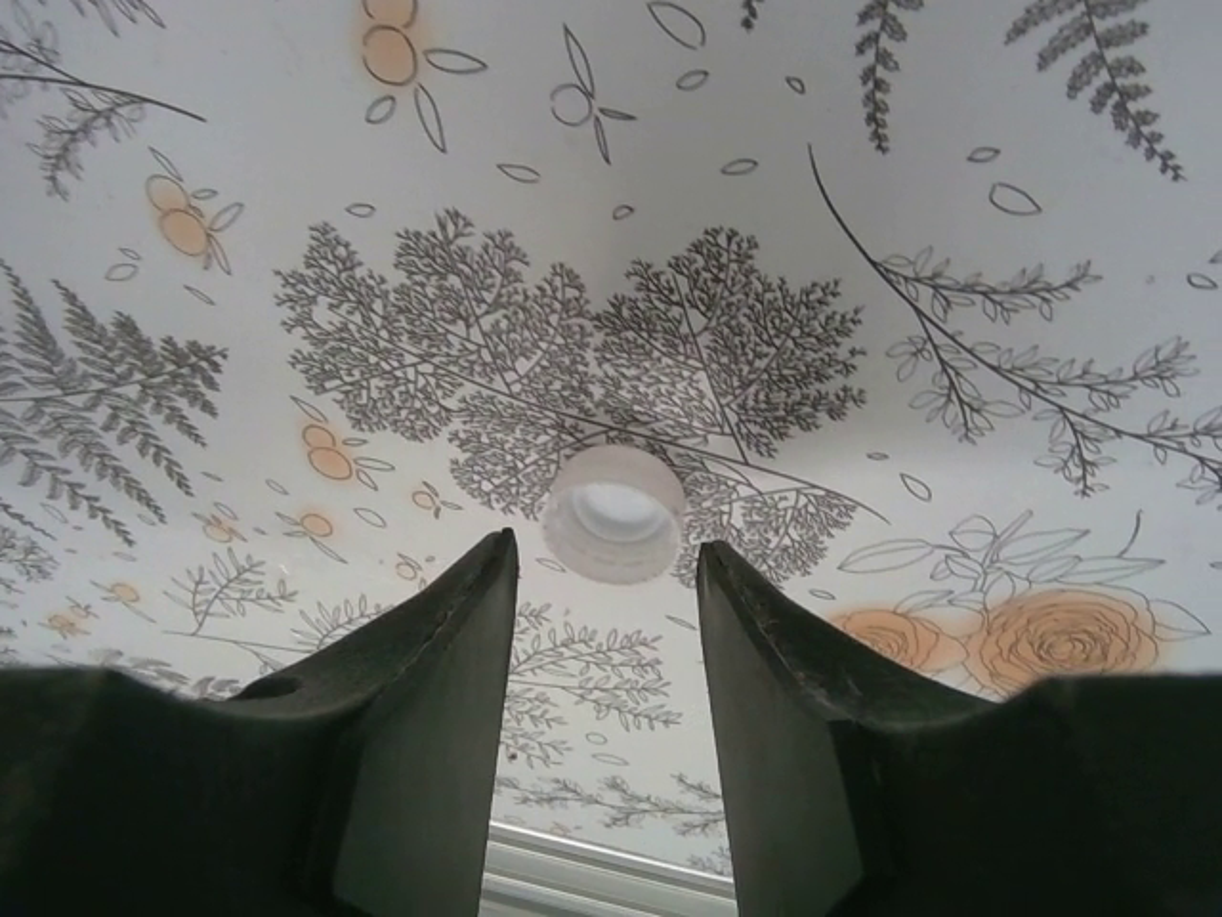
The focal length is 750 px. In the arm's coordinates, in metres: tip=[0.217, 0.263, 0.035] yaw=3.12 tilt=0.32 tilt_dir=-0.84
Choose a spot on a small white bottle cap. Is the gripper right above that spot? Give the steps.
Small white bottle cap: pixel (613, 514)
Going straight down, the gripper lands at: (625, 495)
Offset right in the picture ≈ -0.003 m
Offset up in the picture ≈ -0.009 m
Picture right, in the arm's axes = (cos(yaw), sin(yaw)) = (cos(3.12), sin(3.12)) = (-1.000, 0.022)
Picture up, in the arm's axes = (-sin(yaw), cos(yaw)) = (-0.022, -1.000)
Move = offset right × picture right + offset up × picture up = -0.003 × (-1.000, 0.022) + (-0.009) × (-0.022, -1.000) = (0.003, 0.009) m
New position = tip + move = (0.217, 0.263) + (0.003, 0.009) = (0.220, 0.272) m
Length of the move = √(0.003² + 0.009²) = 0.009 m
Lined up (within 0.02 m)? 0.009 < 0.02, so yes
